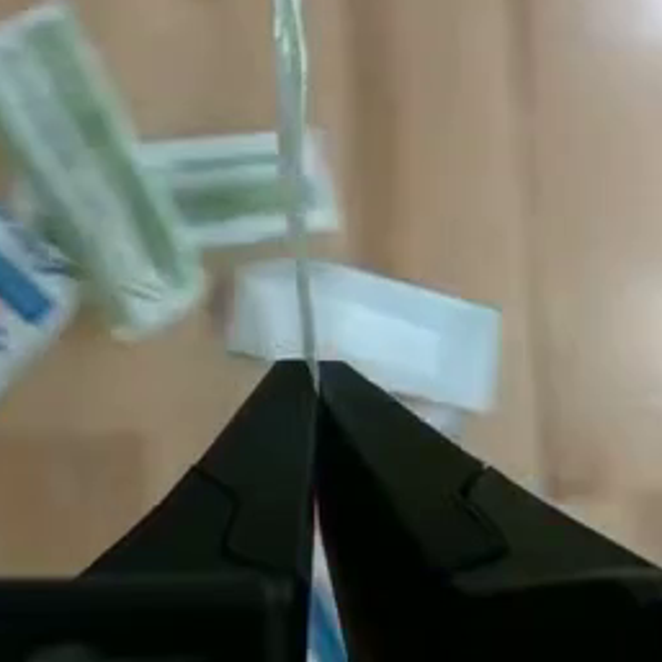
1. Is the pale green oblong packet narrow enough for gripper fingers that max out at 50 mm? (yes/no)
Yes.
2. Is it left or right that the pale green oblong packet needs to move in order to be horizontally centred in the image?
right
